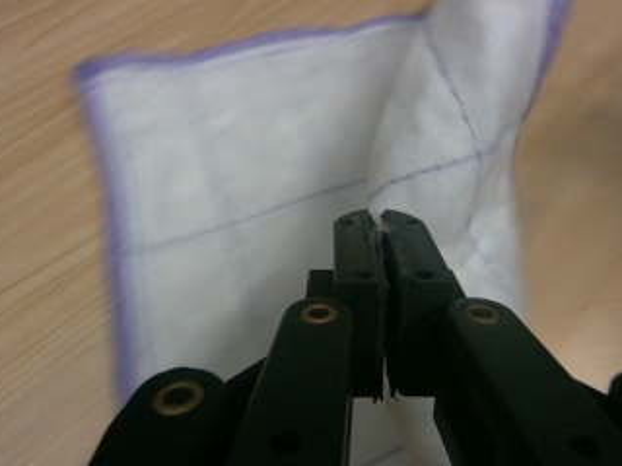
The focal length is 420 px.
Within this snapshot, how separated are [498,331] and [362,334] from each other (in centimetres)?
2.5

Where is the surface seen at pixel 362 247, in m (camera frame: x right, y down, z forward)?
(0.011, 0.003, 0.090)

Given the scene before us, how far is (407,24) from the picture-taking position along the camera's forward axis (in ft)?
0.75

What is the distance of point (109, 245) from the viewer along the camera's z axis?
0.17 meters

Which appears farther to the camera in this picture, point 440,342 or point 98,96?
point 98,96

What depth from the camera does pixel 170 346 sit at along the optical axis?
0.490 feet

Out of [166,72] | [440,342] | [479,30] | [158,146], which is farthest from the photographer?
[166,72]

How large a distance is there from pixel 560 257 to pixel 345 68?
13.2cm

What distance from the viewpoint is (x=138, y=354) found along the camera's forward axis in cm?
14.8

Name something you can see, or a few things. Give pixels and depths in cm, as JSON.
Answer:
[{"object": "cloth", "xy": [245, 185], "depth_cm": 18.0}]

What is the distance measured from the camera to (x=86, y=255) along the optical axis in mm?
166

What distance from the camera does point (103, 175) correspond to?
0.602 ft

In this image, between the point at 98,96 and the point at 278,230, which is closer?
the point at 278,230

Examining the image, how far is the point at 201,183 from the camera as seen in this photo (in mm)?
181

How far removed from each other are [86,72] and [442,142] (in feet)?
0.57

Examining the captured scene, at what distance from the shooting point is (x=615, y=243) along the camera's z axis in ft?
0.54

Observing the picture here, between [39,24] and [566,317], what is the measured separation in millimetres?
287

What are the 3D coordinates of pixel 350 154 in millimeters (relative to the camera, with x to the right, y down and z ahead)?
(18, -35, 187)
